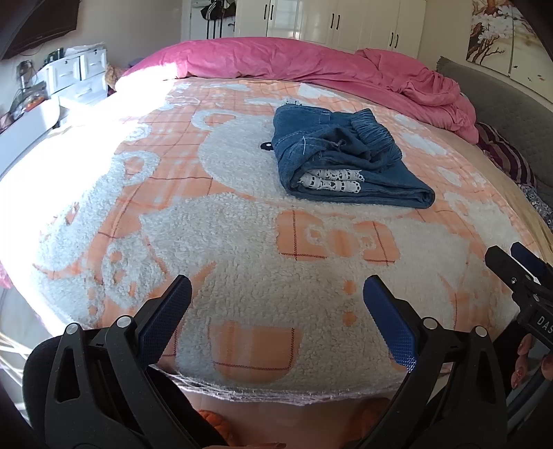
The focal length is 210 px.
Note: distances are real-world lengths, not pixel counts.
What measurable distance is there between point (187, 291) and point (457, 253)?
24.8cm

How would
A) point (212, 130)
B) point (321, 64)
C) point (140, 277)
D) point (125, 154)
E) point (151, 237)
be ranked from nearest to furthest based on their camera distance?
point (140, 277), point (151, 237), point (125, 154), point (212, 130), point (321, 64)

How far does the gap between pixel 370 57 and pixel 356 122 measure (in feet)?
3.072

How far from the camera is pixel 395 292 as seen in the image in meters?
0.137

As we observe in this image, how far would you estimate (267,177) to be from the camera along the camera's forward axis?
0.706 feet

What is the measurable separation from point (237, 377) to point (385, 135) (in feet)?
0.814

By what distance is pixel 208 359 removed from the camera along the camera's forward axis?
4.34 inches

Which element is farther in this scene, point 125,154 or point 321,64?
point 321,64

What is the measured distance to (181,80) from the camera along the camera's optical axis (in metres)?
0.633

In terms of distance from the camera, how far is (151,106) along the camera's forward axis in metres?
0.374

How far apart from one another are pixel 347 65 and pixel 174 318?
96.7 centimetres

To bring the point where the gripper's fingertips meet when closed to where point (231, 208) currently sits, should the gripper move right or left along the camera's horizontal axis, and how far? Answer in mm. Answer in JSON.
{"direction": "left", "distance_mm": 37}

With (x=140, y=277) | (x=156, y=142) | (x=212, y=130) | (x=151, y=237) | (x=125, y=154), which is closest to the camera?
(x=140, y=277)

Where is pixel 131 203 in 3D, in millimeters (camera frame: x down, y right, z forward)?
(-17, -137, 168)

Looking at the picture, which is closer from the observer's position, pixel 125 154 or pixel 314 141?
pixel 314 141

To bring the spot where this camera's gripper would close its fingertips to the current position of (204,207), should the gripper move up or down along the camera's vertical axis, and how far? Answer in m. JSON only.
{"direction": "up", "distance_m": 0.046}

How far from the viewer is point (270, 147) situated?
27.0 centimetres

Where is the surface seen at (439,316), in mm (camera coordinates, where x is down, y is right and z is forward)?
(78, 134, 123)

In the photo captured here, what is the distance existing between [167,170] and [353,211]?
7.79 inches

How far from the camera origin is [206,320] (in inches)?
4.78

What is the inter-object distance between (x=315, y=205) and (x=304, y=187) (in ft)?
0.064

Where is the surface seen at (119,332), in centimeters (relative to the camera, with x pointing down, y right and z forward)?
(4.2, -5.9, 5.5)

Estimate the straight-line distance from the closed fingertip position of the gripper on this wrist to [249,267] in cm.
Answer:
2.3

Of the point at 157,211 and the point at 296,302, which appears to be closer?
the point at 296,302

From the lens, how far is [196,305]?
0.126m

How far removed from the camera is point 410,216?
19.9 cm

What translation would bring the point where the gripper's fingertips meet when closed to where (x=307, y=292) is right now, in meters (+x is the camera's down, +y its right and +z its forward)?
(0.013, 0.021, 0.006)
